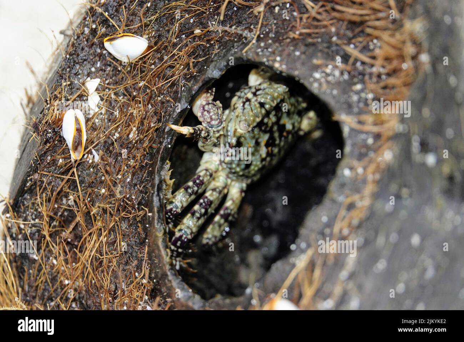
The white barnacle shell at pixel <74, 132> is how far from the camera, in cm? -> 9.9 centimeters
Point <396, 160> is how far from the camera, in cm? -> 7.8 centimeters
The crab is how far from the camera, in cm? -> 10.8 centimeters
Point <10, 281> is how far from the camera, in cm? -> 10.7 centimeters
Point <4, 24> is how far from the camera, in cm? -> 12.7 centimeters
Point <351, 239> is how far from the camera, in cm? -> 7.7 centimeters
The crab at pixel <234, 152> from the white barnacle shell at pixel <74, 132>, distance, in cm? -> 3.5 centimeters
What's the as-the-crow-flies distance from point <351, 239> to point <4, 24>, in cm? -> 10.7 centimeters
